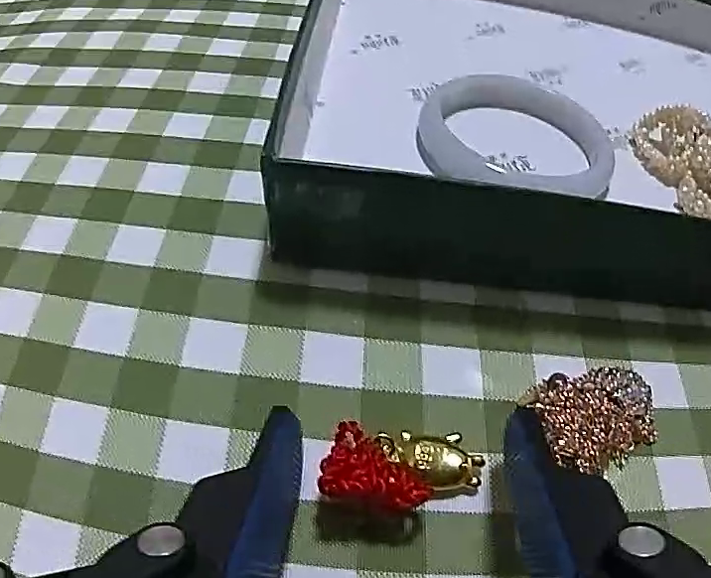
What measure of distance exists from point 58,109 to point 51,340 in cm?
10.5

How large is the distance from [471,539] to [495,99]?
0.16 meters

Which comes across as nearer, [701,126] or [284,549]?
[284,549]

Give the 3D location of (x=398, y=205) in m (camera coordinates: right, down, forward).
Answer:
(0.010, -0.020, 0.142)

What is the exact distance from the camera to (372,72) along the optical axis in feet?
0.75

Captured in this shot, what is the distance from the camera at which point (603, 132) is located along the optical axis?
7.93 inches

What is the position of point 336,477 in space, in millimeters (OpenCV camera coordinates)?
(-4, 35, 111)

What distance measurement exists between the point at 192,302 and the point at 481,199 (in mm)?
75

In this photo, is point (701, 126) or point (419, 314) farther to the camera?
point (701, 126)

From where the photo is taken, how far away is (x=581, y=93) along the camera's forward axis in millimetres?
236

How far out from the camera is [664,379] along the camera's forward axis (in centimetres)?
14.7

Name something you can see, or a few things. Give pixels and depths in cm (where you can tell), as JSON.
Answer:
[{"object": "red knotted tassel", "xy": [400, 469], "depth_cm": 11.4}, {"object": "dark green tray", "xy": [504, 245], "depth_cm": 14.9}, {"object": "pearl strand", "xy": [698, 161]}, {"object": "pale jade bangle", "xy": [514, 126]}]

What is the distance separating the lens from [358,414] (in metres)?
0.14

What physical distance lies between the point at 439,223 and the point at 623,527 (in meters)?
0.09

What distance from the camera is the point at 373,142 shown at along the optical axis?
197 millimetres

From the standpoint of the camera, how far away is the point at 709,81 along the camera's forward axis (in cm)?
26.7

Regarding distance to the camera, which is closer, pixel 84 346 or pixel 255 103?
pixel 84 346

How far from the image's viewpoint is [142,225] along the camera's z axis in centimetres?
16.7
